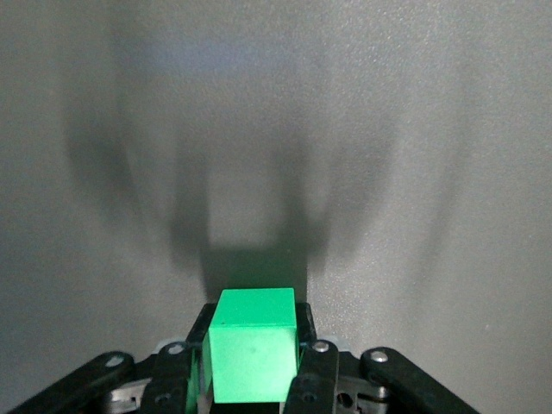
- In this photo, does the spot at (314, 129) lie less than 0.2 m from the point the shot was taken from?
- yes
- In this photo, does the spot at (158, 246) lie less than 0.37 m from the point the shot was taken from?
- yes
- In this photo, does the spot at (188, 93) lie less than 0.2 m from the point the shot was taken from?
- yes
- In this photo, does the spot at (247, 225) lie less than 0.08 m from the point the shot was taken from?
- no
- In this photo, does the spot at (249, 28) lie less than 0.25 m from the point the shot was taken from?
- yes
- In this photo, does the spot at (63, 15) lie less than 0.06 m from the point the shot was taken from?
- no
